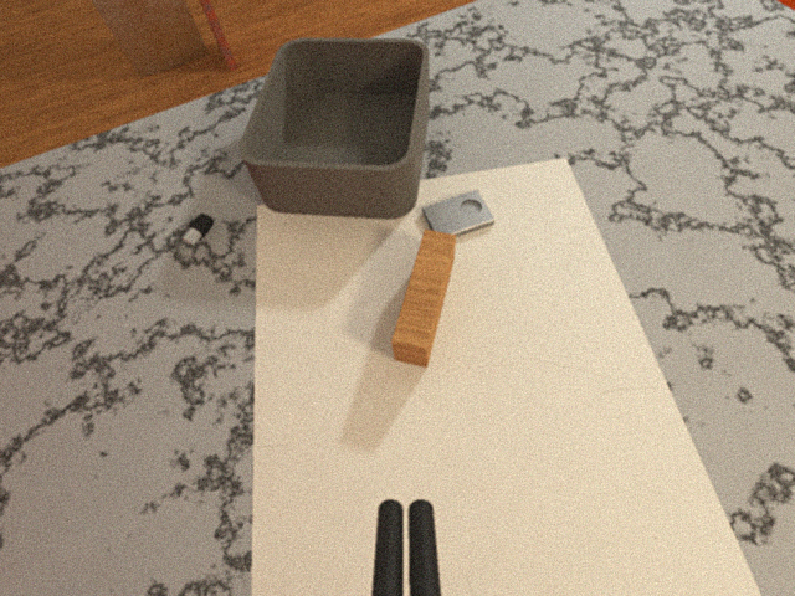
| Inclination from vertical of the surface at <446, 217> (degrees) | 90 degrees |
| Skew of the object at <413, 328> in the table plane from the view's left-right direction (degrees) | 75 degrees |
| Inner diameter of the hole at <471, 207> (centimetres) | 2 centimetres |
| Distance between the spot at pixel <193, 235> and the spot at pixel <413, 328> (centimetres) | 28 centimetres |
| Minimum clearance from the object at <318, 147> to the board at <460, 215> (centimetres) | 1 centimetre |
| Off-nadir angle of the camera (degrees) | 29 degrees |
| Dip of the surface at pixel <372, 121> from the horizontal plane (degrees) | 0 degrees |
